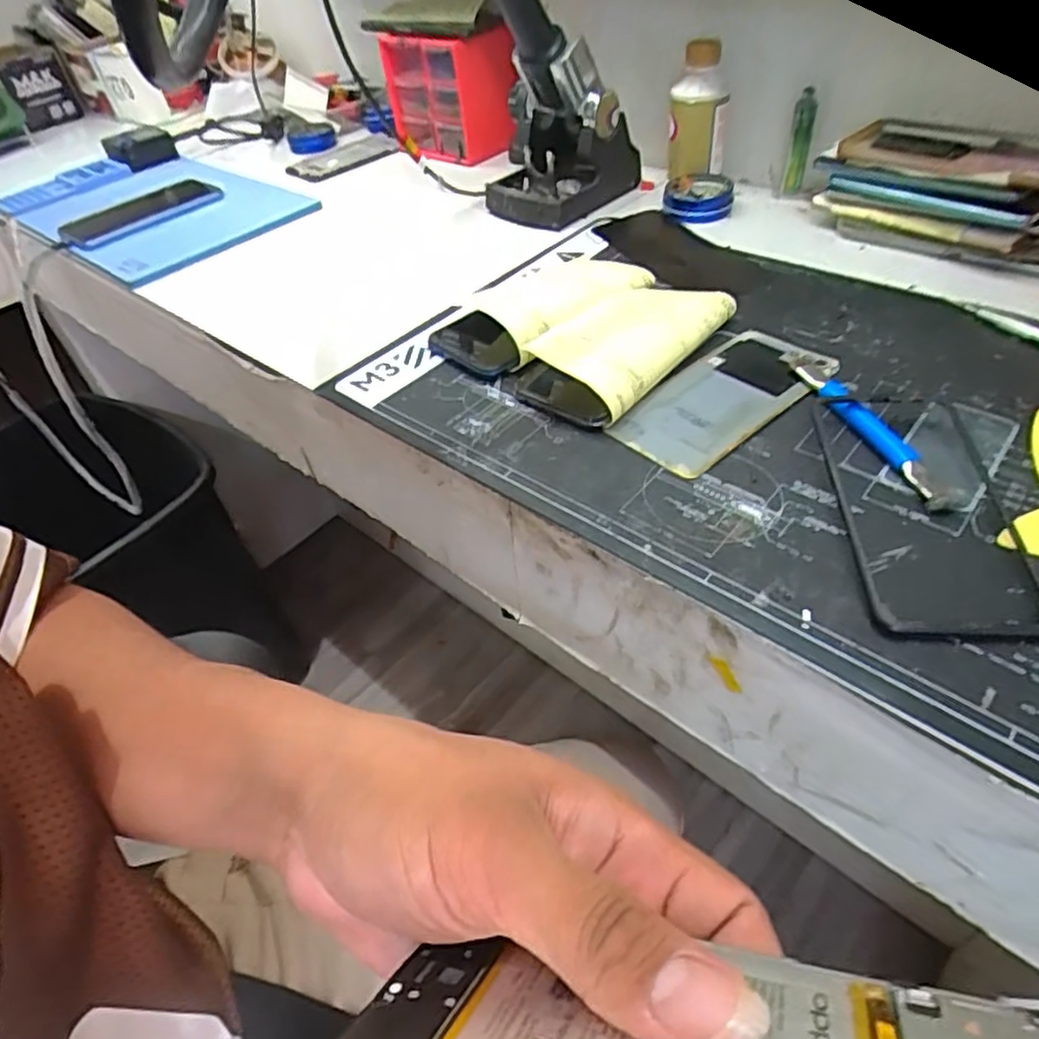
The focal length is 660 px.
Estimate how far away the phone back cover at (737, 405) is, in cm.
41.8
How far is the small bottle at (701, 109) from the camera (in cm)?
62.0
